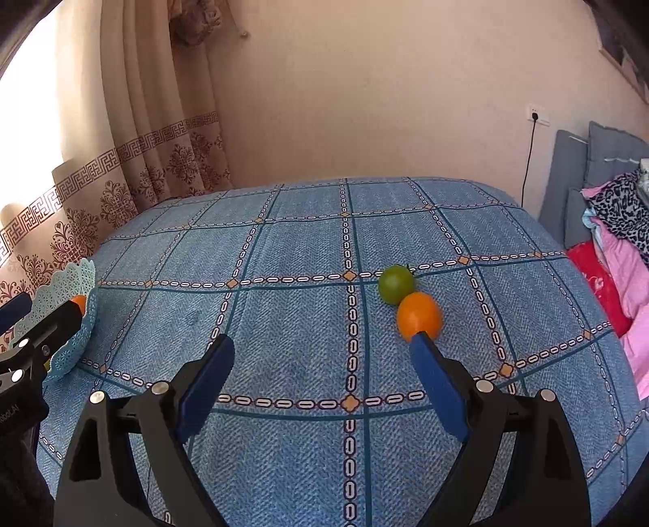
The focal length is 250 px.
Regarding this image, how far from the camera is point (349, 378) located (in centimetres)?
17.2

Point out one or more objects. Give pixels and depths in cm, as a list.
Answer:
- green fruit (395, 283): 20.4 cm
- orange fruit (418, 316): 17.3 cm

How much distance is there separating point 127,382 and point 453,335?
0.974ft

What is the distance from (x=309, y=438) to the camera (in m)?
0.14

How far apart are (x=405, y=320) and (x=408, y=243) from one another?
0.13 metres

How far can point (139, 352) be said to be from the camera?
18.9cm

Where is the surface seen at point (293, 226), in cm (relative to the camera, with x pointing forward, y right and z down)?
(33.7, -3.9, -5.6)

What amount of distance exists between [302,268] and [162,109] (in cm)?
71.6

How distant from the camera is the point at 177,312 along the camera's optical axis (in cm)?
23.2

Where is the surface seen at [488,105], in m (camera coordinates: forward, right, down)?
(0.753, 0.745, -0.723)

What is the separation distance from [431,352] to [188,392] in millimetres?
92

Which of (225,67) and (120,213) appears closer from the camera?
(120,213)

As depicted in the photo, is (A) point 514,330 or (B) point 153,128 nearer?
(A) point 514,330

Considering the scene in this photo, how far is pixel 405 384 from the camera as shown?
16.2 cm

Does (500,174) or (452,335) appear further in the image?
(500,174)

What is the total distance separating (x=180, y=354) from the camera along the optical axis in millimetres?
195

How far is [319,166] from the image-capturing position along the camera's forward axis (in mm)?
1028

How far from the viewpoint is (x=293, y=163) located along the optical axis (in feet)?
3.36
